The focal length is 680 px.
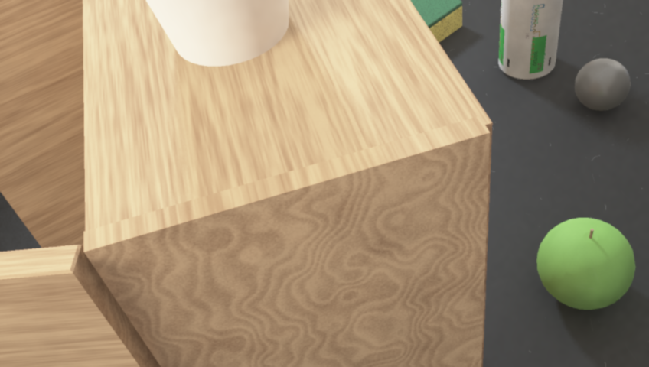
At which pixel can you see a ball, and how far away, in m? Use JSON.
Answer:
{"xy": [602, 84], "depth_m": 0.723}

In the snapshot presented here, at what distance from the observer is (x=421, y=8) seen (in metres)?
0.88

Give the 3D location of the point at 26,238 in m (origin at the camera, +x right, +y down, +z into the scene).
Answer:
(-0.332, 0.061, 0.761)

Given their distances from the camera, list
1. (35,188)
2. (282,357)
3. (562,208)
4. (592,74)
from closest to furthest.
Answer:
1. (282,357)
2. (35,188)
3. (562,208)
4. (592,74)

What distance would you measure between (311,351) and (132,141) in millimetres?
144

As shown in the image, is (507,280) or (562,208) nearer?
(507,280)

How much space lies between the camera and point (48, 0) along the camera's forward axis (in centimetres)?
46.0

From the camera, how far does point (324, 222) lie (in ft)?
0.96

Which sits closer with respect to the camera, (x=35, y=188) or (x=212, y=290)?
(x=212, y=290)

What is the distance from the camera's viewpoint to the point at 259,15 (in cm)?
32.4

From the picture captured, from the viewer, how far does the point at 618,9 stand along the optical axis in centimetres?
88.1

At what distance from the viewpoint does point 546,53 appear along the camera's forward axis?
78.4cm

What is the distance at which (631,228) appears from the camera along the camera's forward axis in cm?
64.9

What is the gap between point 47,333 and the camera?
0.30 meters

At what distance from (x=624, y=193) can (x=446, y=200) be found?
0.45 m

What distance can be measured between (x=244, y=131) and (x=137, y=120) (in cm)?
5.5

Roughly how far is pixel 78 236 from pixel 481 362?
0.35 m

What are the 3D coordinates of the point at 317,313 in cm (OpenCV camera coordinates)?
(-0.4, 6.4, 33.9)
